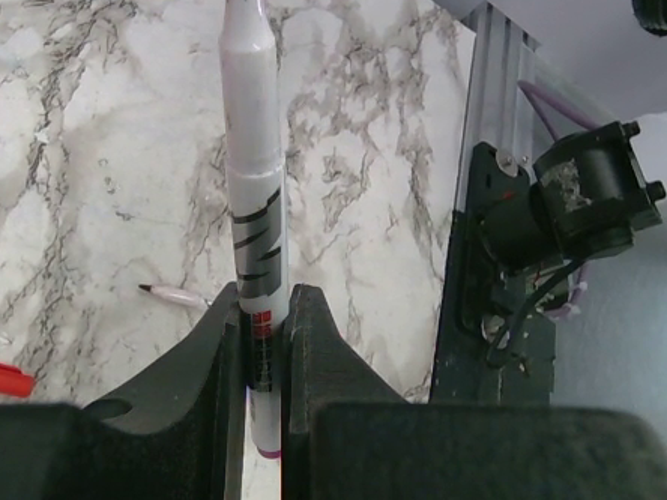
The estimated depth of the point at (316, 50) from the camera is 49.3cm.
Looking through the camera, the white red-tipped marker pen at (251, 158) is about 9.1cm away.
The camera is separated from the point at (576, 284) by 57.7cm.
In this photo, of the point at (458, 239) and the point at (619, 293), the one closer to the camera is the point at (458, 239).
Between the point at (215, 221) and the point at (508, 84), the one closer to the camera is the point at (215, 221).
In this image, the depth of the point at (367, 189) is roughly 47.1cm.
